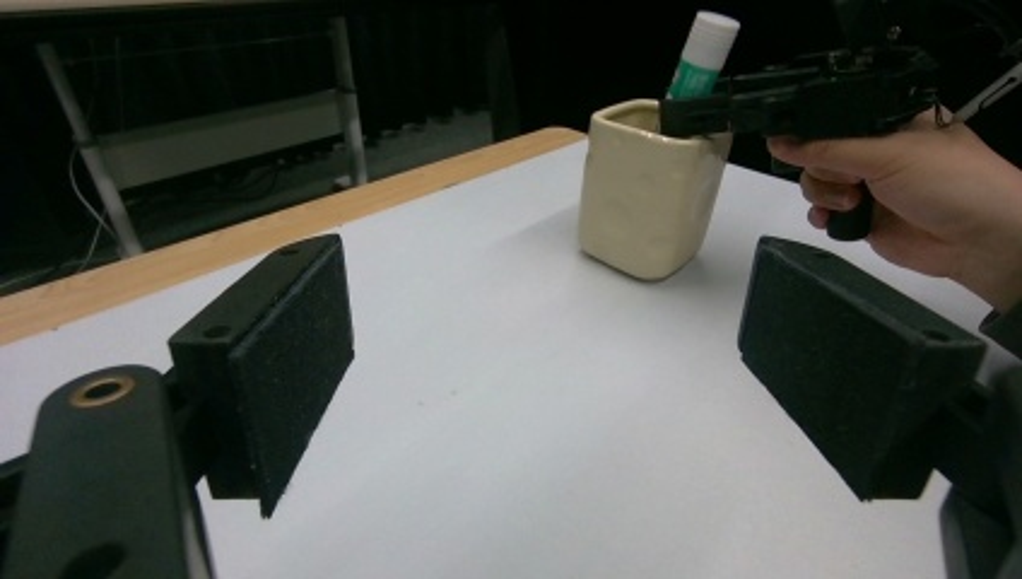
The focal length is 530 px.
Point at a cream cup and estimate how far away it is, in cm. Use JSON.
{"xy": [647, 186], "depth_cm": 34.1}
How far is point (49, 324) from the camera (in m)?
0.353
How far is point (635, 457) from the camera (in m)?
0.258
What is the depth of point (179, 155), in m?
1.506
